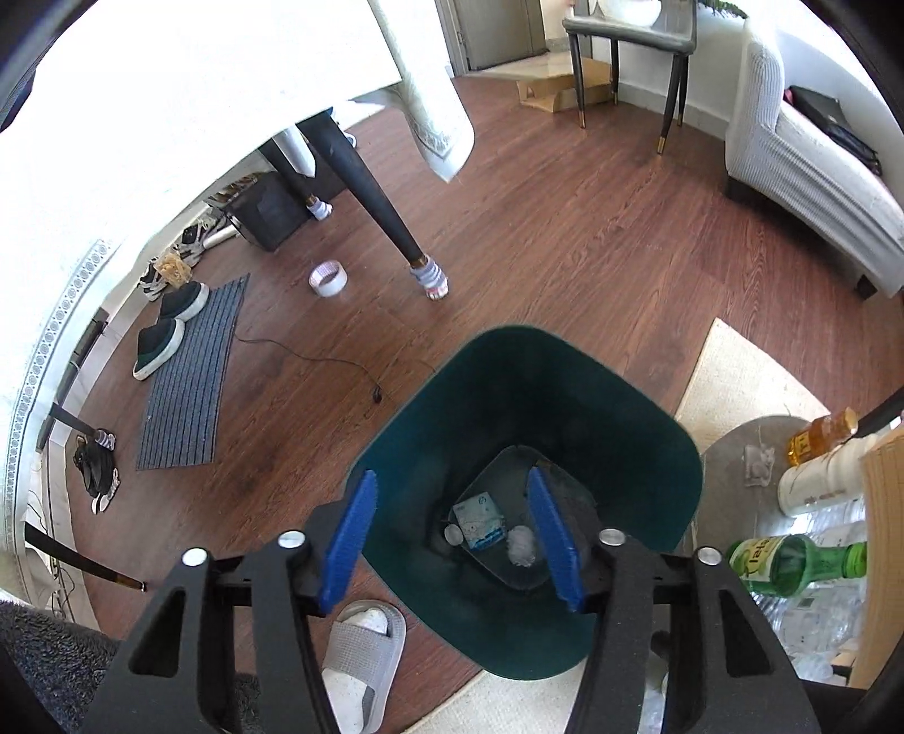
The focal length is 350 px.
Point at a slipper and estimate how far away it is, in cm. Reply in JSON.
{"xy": [361, 661], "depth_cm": 34.7}
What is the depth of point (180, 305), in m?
0.826
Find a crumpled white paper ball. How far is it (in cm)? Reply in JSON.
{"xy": [520, 545], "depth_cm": 44.0}
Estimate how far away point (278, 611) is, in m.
0.050
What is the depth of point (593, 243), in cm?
65.9
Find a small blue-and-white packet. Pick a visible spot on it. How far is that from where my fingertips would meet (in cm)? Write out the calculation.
Where the fingertips would meet: pixel (454, 476), depth ≈ 12.9 cm
Small blue-and-white packet: pixel (479, 519), depth ≈ 45.1 cm
Forward = object depth - fingertip depth = 45.1 - 12.9 = 32.2 cm
Right of the fingertips ≈ 3.8 cm
Down from the fingertips ≈ 15.4 cm
Distance = √(forward² + right² + down²) = √(32.2² + 3.8² + 15.4²) = 35.9 cm
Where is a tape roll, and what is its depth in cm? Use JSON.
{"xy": [327, 277], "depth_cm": 73.7}
